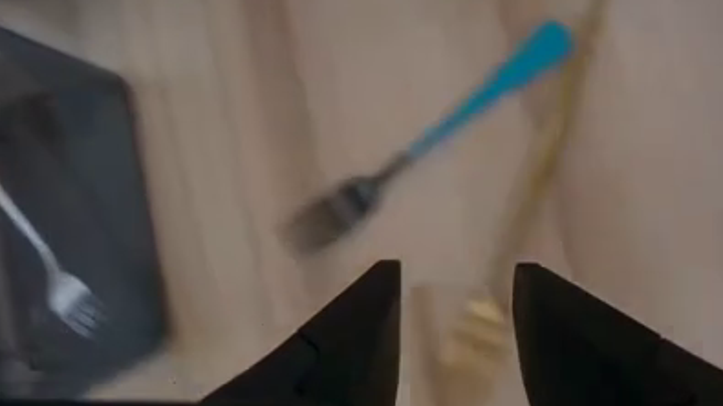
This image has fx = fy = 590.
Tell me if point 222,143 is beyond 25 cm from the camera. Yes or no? yes
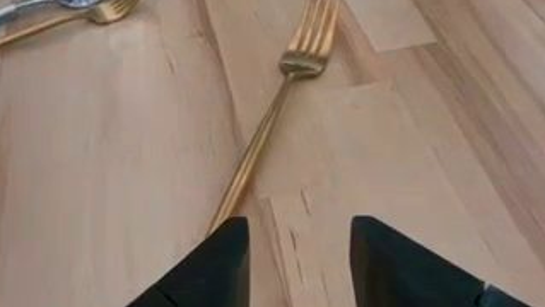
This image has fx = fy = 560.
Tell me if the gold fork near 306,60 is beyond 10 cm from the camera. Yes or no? yes
